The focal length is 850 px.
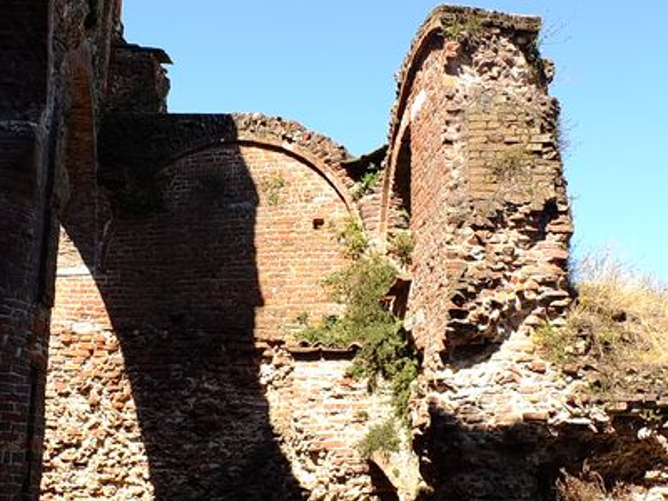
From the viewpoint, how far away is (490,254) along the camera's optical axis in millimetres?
9260

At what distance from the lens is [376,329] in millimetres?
11662

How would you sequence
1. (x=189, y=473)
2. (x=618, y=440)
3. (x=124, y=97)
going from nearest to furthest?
(x=618, y=440)
(x=189, y=473)
(x=124, y=97)

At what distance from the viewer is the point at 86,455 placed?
1136 cm

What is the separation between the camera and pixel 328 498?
11.0 metres

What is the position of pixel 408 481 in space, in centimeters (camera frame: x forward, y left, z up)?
(1009, -89, -278)

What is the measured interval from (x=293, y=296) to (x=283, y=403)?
162 centimetres

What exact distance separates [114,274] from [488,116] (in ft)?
19.5

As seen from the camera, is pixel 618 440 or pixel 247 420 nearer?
pixel 618 440

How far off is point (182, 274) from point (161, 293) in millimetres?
423

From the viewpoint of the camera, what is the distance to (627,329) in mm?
9249

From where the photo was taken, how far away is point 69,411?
37.9 ft

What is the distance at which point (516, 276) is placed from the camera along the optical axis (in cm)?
918

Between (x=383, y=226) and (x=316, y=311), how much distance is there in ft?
5.16

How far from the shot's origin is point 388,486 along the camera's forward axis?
10.7 m

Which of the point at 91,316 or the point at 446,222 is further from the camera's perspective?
the point at 91,316

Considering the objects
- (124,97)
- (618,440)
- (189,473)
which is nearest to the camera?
(618,440)

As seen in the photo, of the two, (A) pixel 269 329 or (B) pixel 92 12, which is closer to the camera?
(B) pixel 92 12

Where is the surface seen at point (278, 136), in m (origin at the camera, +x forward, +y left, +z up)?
(13.37, 0.88, 1.76)

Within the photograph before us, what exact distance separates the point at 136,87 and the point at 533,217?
8.49m

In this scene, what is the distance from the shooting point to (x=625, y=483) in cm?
866

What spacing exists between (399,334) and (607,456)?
3.55 metres

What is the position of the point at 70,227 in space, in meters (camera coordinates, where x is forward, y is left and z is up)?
(12.65, 3.98, 0.34)
